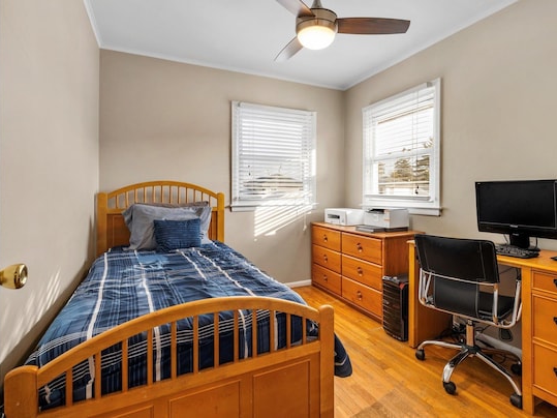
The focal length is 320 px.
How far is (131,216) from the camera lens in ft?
9.66

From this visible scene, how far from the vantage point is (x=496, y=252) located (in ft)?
6.01

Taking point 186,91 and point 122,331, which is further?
point 186,91

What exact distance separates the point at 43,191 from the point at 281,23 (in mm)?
2123

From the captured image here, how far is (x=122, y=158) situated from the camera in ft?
10.4

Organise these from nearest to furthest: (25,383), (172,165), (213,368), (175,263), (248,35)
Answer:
(25,383) < (213,368) < (175,263) < (248,35) < (172,165)

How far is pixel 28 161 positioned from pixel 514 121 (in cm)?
287

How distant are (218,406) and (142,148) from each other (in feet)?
8.81

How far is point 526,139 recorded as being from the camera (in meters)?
2.16

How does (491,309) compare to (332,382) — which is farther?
(491,309)

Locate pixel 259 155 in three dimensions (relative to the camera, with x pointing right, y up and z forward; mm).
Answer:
(-209, 614, 3734)

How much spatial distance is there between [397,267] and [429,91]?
5.38 ft

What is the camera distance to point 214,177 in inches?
139

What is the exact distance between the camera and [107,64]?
10.3 feet

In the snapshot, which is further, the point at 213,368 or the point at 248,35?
the point at 248,35

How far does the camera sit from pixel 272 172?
380 cm

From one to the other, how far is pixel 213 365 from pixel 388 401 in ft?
3.80

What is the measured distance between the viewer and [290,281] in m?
3.93

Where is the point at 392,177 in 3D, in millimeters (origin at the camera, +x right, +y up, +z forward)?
(1224, 338, 3401)

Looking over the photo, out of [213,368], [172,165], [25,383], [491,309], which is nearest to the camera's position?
[25,383]

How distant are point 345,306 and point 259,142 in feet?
6.70

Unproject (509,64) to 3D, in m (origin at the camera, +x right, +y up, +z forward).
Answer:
(1.68, 1.05, 2.26)

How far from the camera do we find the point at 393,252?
2.83 meters
